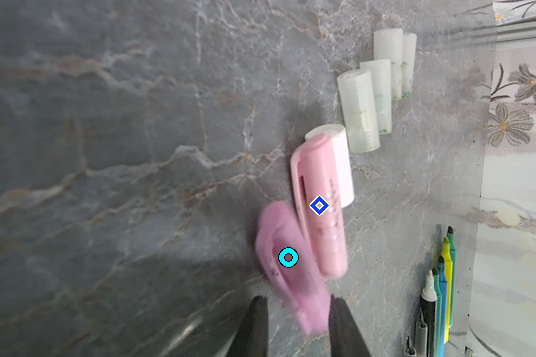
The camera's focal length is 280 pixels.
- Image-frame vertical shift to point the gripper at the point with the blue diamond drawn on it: up
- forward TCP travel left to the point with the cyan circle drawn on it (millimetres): 17
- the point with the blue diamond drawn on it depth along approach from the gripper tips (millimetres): 28
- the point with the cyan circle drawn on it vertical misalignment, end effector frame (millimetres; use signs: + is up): +5
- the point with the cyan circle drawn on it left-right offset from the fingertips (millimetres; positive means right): -4
